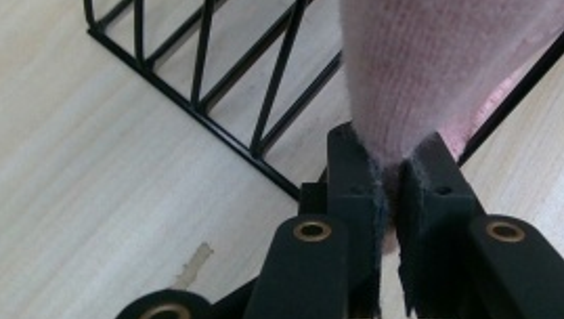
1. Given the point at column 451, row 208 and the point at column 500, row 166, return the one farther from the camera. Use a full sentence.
Out of the point at column 451, row 208 and the point at column 500, row 166, the one further from the camera is the point at column 500, row 166.
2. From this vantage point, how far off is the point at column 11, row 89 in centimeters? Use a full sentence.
Relative to the camera, the point at column 11, row 89 sits at a depth of 21 cm.
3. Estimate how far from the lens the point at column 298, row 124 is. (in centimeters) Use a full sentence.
From the look of it, the point at column 298, row 124 is 20 cm from the camera.
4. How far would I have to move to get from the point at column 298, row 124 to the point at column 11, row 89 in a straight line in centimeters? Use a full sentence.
A straight line from the point at column 298, row 124 to the point at column 11, row 89 would be 13 cm long.
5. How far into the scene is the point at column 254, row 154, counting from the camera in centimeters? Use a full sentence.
From where the picture was taken, the point at column 254, row 154 is about 19 cm away.
